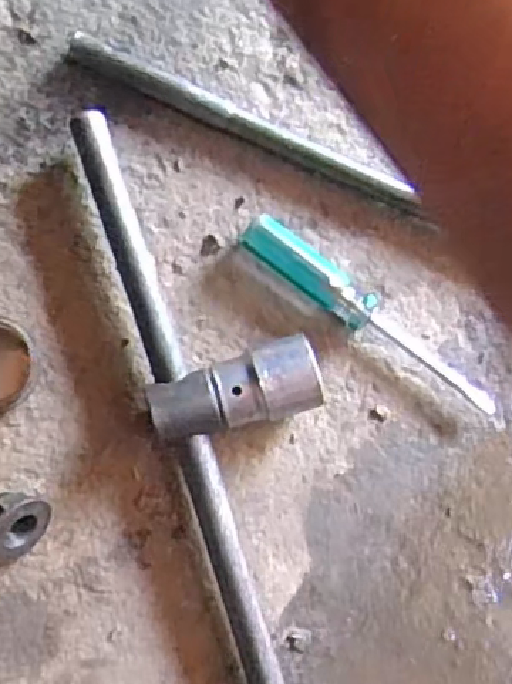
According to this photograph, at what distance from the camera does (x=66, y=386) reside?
1.519ft

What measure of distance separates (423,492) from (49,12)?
361mm

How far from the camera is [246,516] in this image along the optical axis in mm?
467

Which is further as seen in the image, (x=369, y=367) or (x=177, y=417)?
(x=369, y=367)

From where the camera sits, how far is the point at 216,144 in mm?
483

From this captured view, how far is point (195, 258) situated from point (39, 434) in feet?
0.450

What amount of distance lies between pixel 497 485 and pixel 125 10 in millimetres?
364

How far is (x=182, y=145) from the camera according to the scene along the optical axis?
481 mm

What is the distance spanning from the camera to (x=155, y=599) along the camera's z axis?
453 millimetres

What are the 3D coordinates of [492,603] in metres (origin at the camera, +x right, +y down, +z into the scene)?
(0.145, 0.161, 0.474)

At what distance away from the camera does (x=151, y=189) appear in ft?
1.572

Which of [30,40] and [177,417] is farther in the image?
[30,40]

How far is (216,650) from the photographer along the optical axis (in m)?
0.450

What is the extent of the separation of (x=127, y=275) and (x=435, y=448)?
8.35 inches

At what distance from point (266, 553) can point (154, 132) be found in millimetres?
258

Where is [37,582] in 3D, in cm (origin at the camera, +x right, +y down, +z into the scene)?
(-12.4, 13.7, 44.9)

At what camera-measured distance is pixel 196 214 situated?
48.1cm

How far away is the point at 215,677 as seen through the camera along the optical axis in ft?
1.473

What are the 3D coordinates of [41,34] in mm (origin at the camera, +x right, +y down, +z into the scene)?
(-124, -178, 480)

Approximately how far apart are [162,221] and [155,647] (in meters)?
0.249

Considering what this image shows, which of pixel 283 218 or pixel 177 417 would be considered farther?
pixel 283 218
